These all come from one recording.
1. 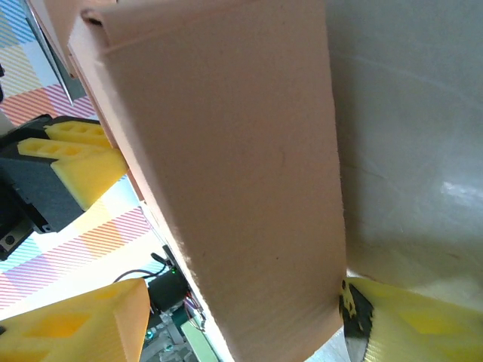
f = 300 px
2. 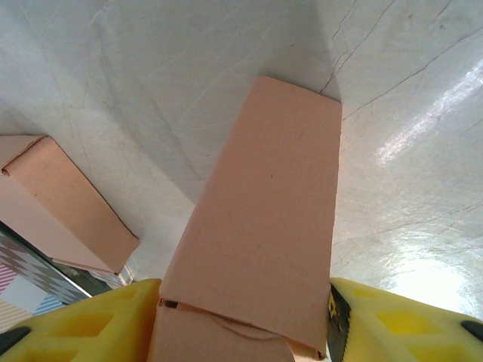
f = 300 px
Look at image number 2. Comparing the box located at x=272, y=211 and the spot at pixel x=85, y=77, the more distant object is the spot at pixel x=85, y=77.
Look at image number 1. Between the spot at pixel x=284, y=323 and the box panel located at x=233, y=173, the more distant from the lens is the spot at pixel x=284, y=323.
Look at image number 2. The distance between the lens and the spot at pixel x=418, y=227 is 171 mm.
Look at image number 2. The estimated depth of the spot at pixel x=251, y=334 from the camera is 68 mm.
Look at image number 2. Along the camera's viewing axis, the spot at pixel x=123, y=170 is 230 mm out.
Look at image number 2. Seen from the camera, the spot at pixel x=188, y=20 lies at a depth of 125 mm.
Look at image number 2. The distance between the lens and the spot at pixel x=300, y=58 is 122 mm.
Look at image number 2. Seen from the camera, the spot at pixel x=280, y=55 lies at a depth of 124 mm.
